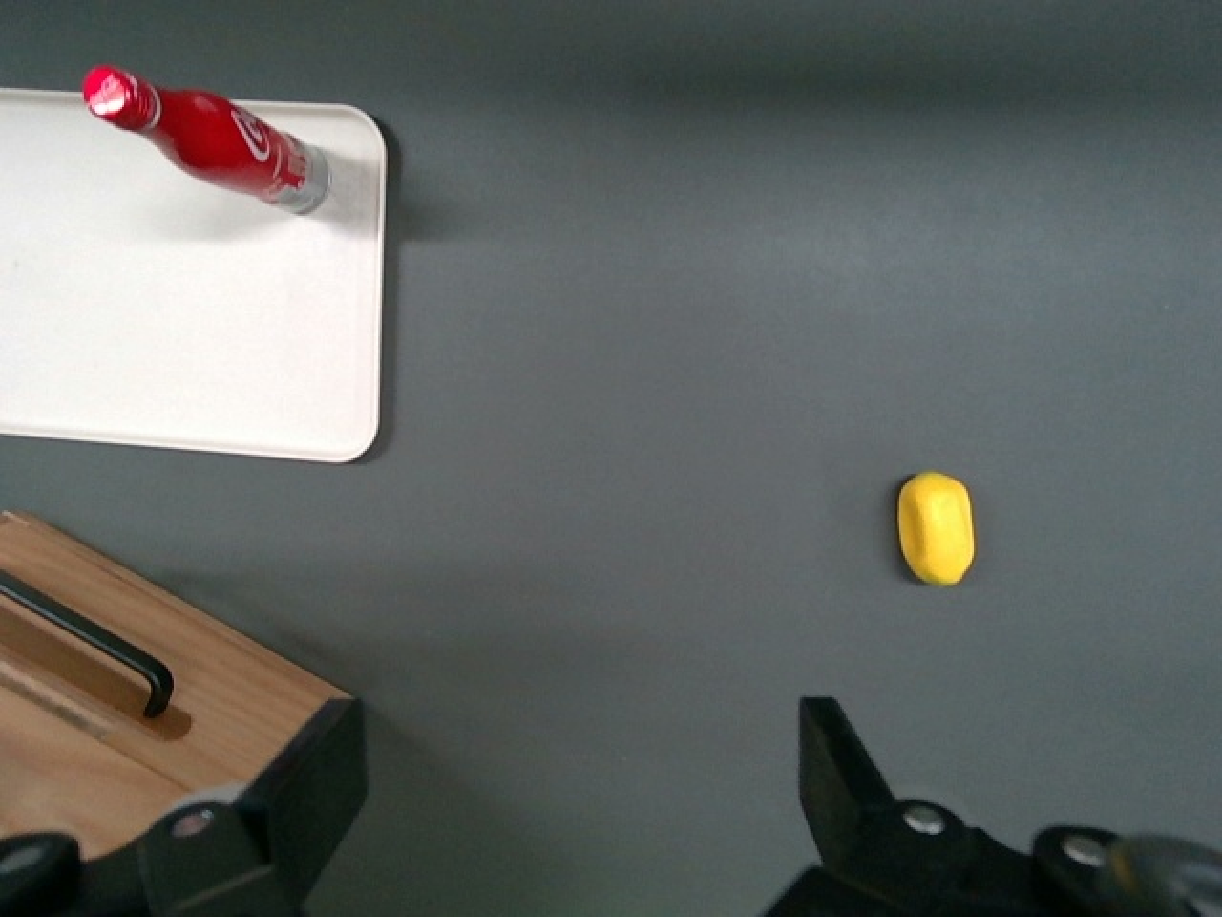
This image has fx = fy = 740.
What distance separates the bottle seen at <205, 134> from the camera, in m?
The camera is 0.421 m from the bottle seen at <205, 134>.
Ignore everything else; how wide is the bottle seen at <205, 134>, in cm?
It measures about 4.7 cm.
